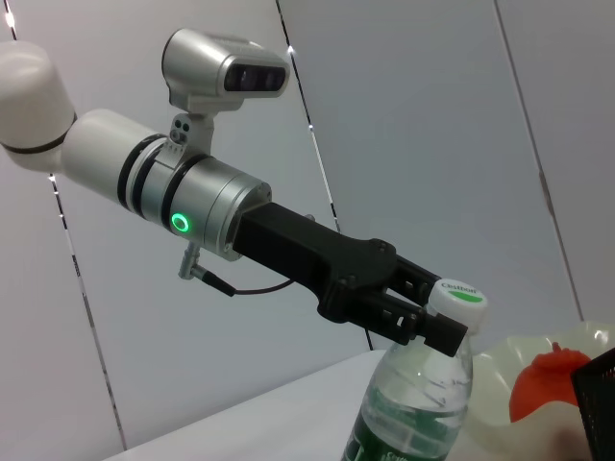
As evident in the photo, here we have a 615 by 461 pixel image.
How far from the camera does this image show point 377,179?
871 mm

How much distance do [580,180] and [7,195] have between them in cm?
70.2

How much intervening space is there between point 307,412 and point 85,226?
40.0 cm

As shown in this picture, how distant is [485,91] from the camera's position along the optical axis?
671 mm

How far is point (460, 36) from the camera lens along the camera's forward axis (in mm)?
682

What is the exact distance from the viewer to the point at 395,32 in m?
0.769

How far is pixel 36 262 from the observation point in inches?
31.01

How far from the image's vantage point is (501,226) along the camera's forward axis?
2.285 ft

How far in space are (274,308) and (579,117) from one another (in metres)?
0.529

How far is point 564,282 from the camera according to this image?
2.107ft

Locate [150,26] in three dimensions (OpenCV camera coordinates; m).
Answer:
(-0.247, -0.310, 0.886)

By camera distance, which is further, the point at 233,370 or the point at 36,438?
the point at 233,370

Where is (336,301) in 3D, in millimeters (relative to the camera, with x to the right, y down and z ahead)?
(13, 41, 342)

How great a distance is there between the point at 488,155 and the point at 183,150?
1.390ft

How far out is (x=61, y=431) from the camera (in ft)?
2.559

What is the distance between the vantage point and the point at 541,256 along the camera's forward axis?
66.0 cm

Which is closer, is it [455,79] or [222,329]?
[455,79]

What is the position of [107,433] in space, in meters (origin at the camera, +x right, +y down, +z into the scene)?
(-0.283, 0.277, 0.804)

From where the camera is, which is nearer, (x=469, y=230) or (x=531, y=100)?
(x=531, y=100)

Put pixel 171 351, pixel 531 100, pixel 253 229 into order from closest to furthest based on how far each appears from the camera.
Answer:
pixel 253 229
pixel 531 100
pixel 171 351

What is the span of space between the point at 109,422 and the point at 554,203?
639 millimetres

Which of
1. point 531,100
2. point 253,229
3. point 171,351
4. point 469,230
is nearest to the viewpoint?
point 253,229

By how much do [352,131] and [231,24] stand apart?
0.267m
